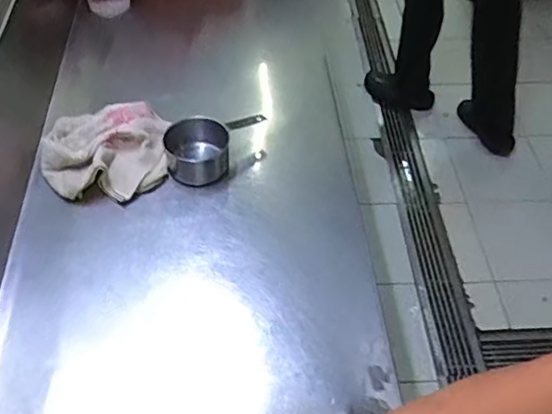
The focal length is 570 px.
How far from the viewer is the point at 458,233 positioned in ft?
5.434

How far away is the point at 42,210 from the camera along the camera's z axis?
2.273ft

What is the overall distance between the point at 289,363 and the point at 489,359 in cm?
106.9

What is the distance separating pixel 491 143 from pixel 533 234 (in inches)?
14.20

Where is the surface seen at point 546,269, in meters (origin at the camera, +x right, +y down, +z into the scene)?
(0.754, 0.175, 1.580)

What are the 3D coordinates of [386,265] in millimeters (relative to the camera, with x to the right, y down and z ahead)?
(308, 164, 1582)

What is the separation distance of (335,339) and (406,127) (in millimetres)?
1340

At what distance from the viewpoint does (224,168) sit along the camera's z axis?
739 millimetres

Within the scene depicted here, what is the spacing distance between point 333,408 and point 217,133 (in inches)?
14.68

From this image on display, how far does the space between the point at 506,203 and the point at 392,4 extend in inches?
34.92

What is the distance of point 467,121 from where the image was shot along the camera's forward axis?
6.044ft

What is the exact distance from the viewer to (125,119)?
28.52 inches

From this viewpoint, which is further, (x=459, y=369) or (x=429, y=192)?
(x=429, y=192)

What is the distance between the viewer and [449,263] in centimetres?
161.6

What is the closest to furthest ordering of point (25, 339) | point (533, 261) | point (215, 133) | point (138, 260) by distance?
1. point (25, 339)
2. point (138, 260)
3. point (215, 133)
4. point (533, 261)

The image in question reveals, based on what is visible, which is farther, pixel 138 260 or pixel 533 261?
pixel 533 261

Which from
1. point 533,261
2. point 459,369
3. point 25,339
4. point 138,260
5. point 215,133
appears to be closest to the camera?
point 25,339

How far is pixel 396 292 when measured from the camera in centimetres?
155.9

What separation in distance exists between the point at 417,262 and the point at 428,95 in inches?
23.52

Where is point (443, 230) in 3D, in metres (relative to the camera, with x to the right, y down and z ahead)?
(0.493, 0.070, 1.670)

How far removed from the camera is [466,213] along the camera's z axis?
1.673m

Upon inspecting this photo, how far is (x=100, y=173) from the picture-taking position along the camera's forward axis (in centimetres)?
70.2

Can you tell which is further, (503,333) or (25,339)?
(503,333)
